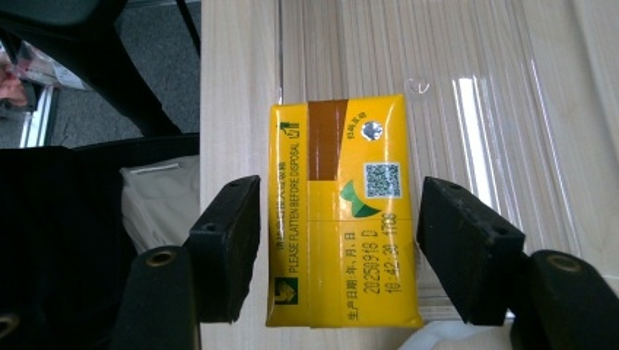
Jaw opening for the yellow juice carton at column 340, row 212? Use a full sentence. A gripper closing on the yellow juice carton at column 340, row 212 needs an opening of about 3.8 cm.
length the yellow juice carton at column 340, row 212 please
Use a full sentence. Measured end to end, the yellow juice carton at column 340, row 212 is approximately 6.1 cm.
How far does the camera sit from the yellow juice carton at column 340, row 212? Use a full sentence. From the lens, the yellow juice carton at column 340, row 212 is about 8.4 cm away.
